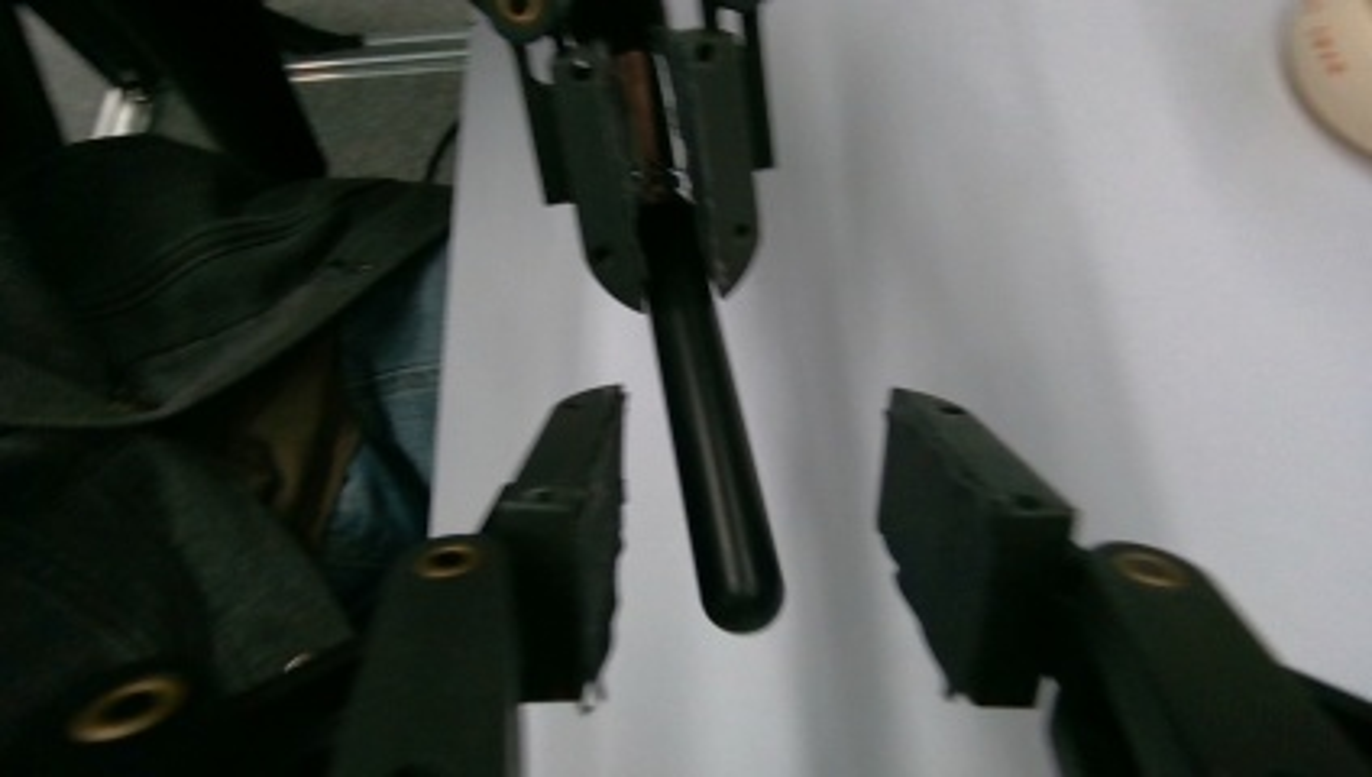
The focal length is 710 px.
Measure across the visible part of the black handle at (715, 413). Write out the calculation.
Physical size ≈ 1.1 cm
Endpoints: (674, 424), (740, 408)
Apparent size = √((740 − 674)² + (424 − 408)²) = 68 px
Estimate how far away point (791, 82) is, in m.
0.251
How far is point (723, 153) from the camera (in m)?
0.109
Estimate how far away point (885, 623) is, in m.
0.182
